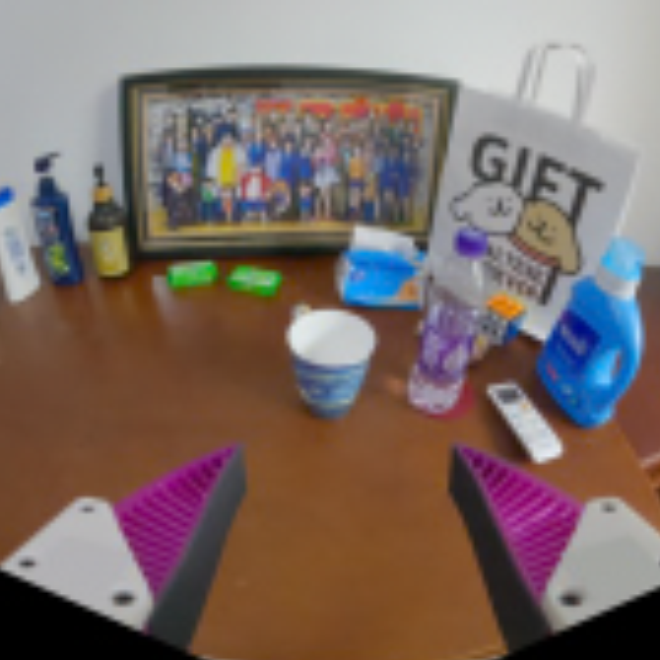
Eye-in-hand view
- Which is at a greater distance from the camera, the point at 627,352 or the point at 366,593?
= point at 627,352
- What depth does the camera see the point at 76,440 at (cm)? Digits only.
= 44.3
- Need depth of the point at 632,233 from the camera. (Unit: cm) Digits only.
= 95.4
